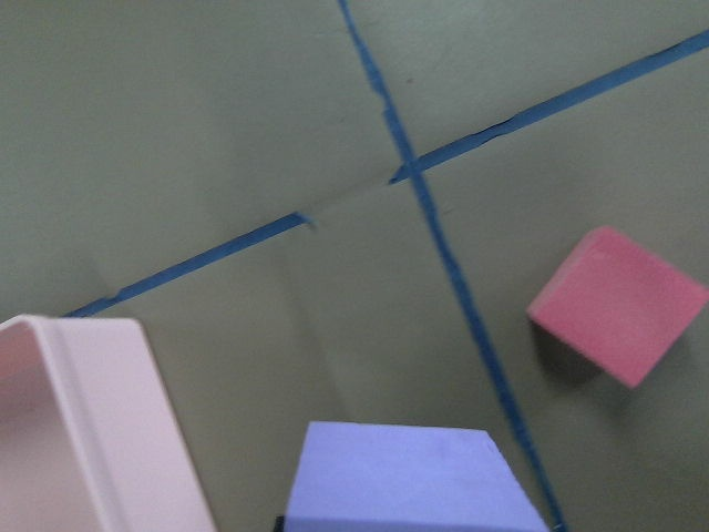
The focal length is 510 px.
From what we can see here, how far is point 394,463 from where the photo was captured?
143 millimetres

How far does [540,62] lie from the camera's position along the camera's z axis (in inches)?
13.07

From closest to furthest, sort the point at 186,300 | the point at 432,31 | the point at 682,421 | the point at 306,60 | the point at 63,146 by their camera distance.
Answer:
the point at 682,421 → the point at 432,31 → the point at 306,60 → the point at 186,300 → the point at 63,146

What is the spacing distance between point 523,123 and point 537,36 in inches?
2.25

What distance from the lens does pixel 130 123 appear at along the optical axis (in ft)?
1.356

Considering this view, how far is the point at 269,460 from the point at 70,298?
21.6cm

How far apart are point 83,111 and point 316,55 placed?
0.206 meters

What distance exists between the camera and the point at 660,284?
261 mm

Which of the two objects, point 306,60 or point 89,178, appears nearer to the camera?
point 306,60

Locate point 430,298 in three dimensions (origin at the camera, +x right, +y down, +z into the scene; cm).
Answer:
(5.1, 2.4, 35.0)

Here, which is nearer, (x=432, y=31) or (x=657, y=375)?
(x=657, y=375)

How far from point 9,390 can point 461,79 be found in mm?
450

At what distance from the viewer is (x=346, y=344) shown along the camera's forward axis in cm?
36.6

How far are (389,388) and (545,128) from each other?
0.665 ft

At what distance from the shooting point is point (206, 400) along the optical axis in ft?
1.297

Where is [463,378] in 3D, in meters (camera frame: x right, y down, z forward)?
(0.072, 0.077, 0.344)

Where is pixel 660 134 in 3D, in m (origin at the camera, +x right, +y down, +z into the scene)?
(0.187, -0.080, 0.314)

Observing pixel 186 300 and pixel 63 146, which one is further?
pixel 63 146

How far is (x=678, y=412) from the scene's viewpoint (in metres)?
0.311

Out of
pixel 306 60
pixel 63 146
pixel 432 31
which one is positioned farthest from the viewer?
pixel 63 146

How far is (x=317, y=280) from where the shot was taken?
37.2 centimetres

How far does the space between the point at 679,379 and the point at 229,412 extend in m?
0.307

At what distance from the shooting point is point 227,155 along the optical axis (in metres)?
0.390
